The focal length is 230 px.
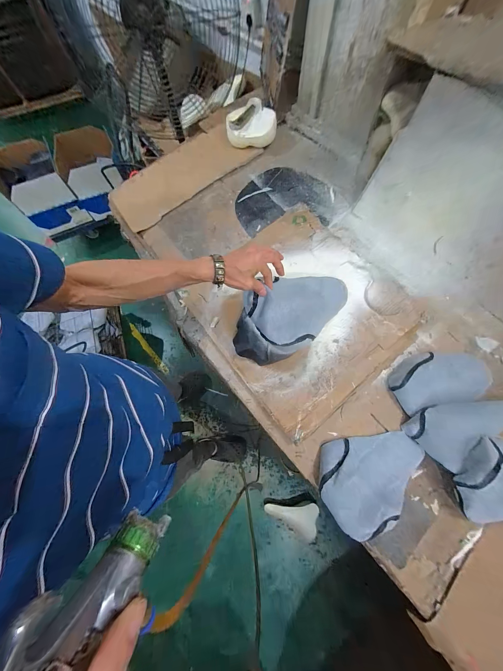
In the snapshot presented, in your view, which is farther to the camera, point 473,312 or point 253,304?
point 473,312

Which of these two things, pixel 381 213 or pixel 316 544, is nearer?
pixel 381 213

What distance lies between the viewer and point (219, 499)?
3.926ft

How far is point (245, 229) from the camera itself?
81.7 centimetres

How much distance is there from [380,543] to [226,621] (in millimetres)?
1003

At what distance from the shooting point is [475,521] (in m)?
0.54

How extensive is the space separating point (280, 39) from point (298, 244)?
26.84 inches

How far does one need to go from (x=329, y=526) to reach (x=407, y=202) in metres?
1.47

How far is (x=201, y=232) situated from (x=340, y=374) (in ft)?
2.25

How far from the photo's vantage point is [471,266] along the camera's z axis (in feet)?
2.16

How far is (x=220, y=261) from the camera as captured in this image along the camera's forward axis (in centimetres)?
41.5

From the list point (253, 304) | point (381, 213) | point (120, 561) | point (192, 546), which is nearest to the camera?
point (120, 561)

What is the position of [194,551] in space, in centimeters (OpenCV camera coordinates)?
(-27.2, 103.7, 108.4)

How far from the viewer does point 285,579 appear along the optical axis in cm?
107.0

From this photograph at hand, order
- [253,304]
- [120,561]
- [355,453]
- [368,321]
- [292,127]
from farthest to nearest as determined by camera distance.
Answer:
[292,127]
[368,321]
[355,453]
[253,304]
[120,561]

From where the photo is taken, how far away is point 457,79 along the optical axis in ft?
1.69

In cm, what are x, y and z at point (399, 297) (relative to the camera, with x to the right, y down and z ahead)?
(45.7, -11.8, 69.6)

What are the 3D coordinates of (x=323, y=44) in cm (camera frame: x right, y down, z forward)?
(23.2, -93.7, 72.6)

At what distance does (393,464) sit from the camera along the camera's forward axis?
0.57m

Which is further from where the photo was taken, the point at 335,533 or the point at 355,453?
the point at 335,533

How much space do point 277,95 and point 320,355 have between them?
1.03 m

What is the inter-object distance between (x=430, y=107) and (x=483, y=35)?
1.147 ft

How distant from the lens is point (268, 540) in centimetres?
111.2
